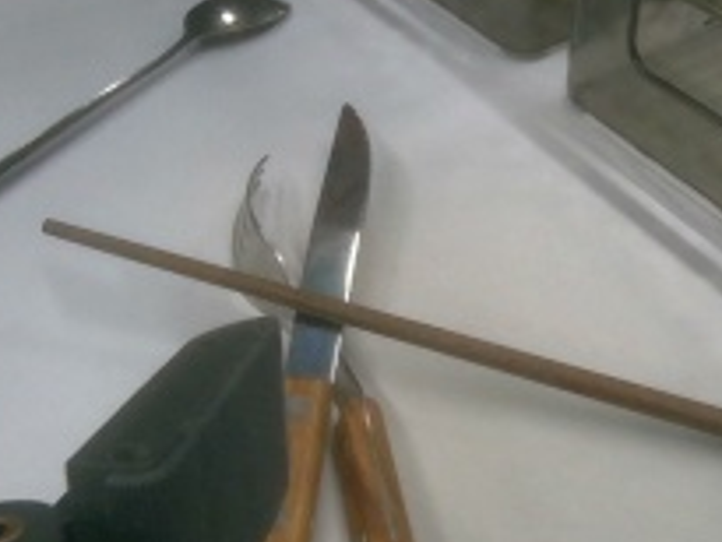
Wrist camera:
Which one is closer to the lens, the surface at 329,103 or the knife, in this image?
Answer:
The knife.
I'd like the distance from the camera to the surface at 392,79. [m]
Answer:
0.306m.
